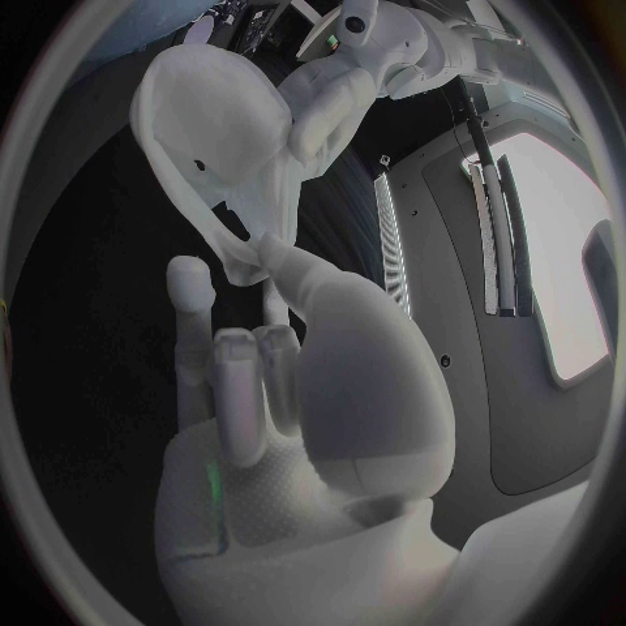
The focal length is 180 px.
- In this picture, how far from the camera is point (x=162, y=309)?
- Approximately 37.2 cm.
- Give an estimate of the distance between point (x=395, y=274) and point (x=166, y=307).
- I'd say 167.1 cm.
- How far away from the viewer does point (x=150, y=313) sit?
- It's roughly 34.7 cm from the lens.
